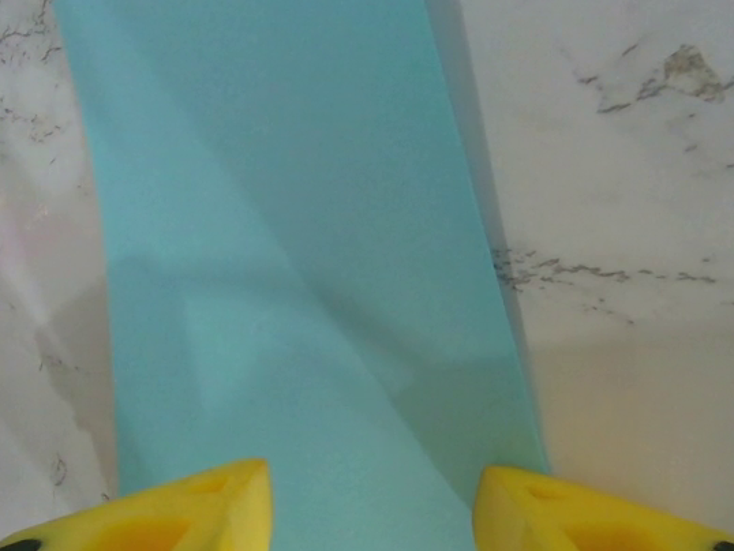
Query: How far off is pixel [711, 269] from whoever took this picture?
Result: 6.9 centimetres
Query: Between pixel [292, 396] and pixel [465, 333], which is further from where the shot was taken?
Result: pixel [292, 396]
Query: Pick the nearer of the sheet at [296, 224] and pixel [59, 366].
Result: the sheet at [296, 224]
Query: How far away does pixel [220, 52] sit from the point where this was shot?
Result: 10.9 centimetres
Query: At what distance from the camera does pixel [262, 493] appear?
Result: 8.8 centimetres
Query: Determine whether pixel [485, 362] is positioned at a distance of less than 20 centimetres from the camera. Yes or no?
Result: yes
